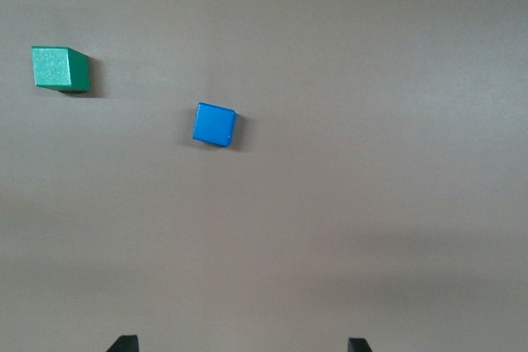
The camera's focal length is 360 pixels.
The blue cube seen at (214, 124) doesn't move. Which direction in the frame, up or down, does the green cube seen at (61, 68) have to travel to reach it?

down

quick one: does the green cube seen at (61, 68) move right or left to get to the blue cube seen at (214, 124)?

right

Does the width of the blue cube seen at (214, 124) fall short of 0.1 meters? Write 1 for yes and 0 for no.

1

